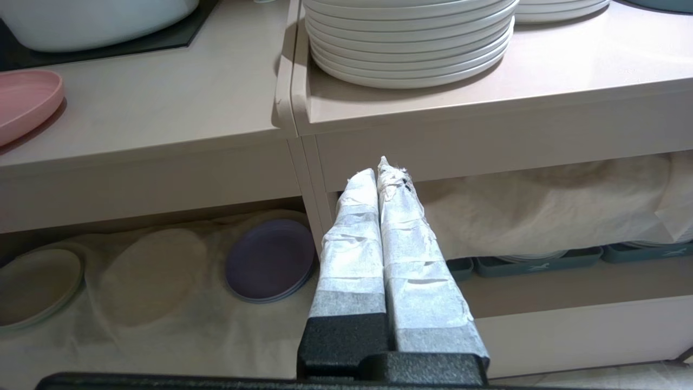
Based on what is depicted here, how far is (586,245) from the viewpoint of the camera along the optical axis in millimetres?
677

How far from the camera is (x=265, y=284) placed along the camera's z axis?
0.68 metres

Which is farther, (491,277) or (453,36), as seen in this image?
(491,277)

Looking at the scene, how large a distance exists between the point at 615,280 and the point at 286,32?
0.78 meters

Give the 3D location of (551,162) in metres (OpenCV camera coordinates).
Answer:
(0.237, -0.040, 0.404)

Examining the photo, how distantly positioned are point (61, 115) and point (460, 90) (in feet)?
1.50

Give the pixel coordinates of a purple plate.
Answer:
(271, 266)

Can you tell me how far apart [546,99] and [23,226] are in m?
0.61

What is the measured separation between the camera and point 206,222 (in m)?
0.85

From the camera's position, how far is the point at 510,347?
76.7cm

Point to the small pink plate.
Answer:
[25,103]

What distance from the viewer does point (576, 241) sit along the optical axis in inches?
26.12

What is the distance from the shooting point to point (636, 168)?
0.59 meters

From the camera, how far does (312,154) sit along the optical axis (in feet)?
1.20

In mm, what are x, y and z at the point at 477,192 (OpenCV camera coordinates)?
(218, -8, 592)

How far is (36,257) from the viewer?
31.85 inches

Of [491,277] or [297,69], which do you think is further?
[491,277]

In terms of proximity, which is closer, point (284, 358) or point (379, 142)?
point (379, 142)

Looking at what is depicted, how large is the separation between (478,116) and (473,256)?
41.1cm
